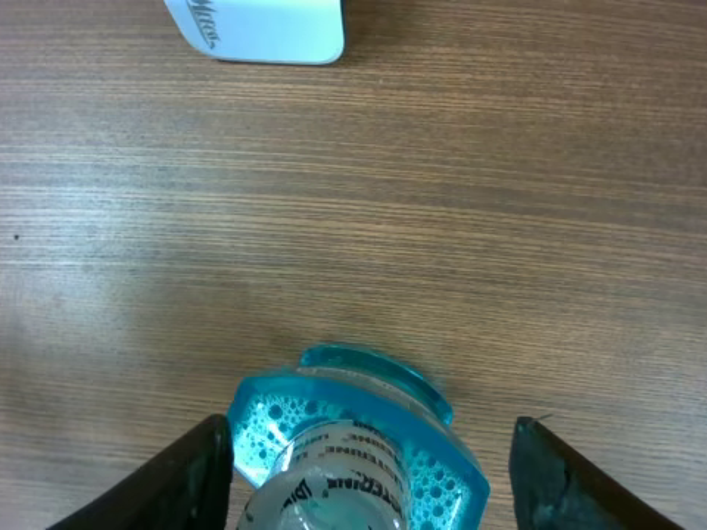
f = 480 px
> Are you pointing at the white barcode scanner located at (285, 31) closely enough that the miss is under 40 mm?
No.
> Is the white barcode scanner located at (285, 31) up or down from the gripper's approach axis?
Up.
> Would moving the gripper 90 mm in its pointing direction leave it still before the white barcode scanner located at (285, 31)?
Yes.
